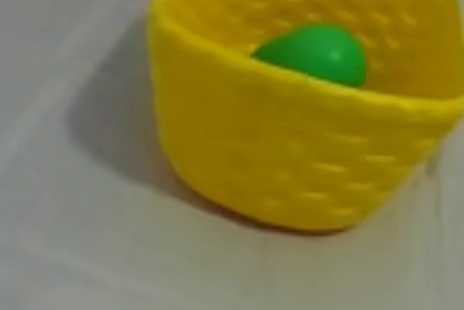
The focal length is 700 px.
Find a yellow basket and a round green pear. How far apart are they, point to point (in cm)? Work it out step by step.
Yellow basket: pixel (298, 147), depth ≈ 37.9 cm
Round green pear: pixel (319, 51), depth ≈ 47.6 cm
Gap across the image ≈ 8.2 cm
Depth gap = 47.6 − 37.9 = 9.7 cm
Total distance = √(gap across the image² + depth gap²) = √(8.2² + 9.7²) = 12.7 cm
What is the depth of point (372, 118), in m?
0.361
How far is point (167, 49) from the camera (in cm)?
36.7
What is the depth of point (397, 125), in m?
0.366
